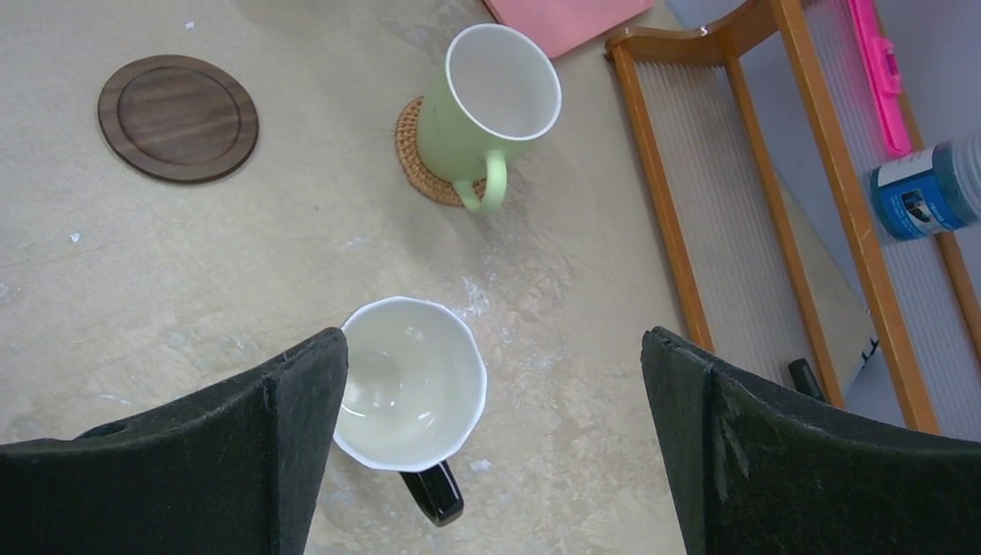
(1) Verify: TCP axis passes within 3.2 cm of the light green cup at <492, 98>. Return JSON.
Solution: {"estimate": false}
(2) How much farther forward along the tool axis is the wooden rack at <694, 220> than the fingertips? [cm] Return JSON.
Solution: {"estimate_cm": 29.4}
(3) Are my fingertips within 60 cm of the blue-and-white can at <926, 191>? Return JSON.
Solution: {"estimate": true}
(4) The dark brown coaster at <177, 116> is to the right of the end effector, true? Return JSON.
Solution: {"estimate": false}
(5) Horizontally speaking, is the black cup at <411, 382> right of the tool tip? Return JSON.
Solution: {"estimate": false}
